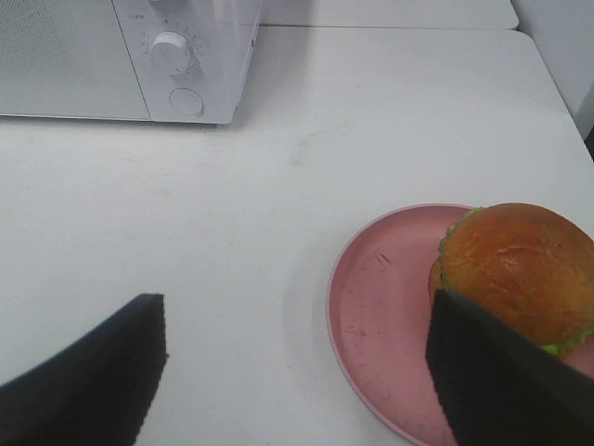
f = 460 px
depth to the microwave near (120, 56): 46.5 cm
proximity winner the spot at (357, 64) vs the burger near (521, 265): The burger near (521, 265)
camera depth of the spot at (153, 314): 10.9 cm
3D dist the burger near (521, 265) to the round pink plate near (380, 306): 12.4 cm
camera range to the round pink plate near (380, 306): 38.3 cm
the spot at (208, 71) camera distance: 46.9 cm
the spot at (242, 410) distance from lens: 33.5 cm
